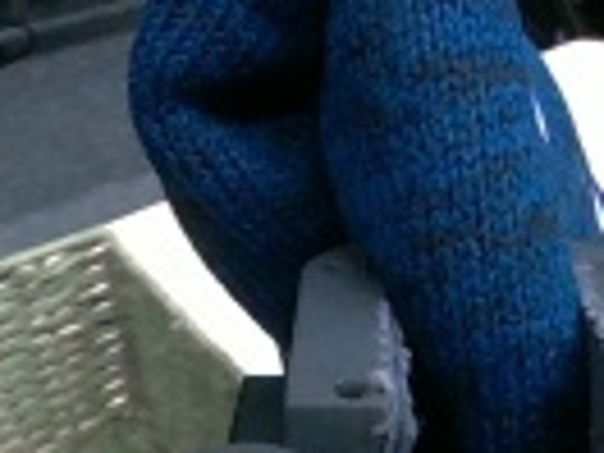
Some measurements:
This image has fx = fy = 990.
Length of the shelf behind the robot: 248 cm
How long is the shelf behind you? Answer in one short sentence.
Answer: The shelf behind me is 248 cm long.
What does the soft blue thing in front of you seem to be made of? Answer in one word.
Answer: Yarn
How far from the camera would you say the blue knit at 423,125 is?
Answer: about 3.5in
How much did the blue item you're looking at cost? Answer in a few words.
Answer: Can't tell from the photo
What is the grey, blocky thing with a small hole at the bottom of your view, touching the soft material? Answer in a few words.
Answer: A gripper finger
